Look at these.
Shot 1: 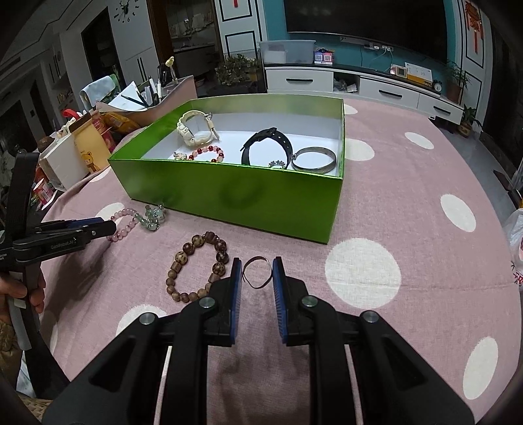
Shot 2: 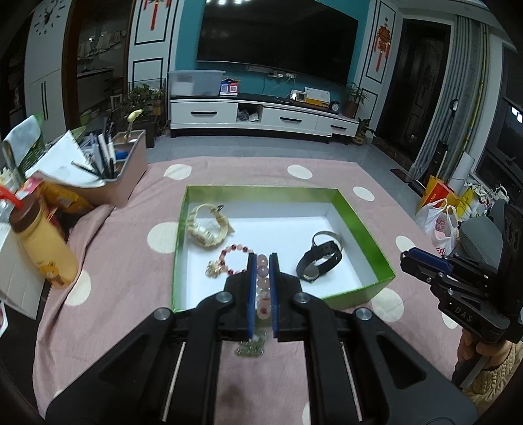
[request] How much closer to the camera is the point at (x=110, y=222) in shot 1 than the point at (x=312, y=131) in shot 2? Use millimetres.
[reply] 1774 mm
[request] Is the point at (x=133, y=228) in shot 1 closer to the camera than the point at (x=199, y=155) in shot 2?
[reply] yes
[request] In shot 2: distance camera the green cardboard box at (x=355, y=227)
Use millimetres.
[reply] 311 mm
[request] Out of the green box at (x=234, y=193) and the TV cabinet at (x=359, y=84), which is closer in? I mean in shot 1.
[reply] the green box
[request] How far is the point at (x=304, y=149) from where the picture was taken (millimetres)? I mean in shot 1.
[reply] 272 mm
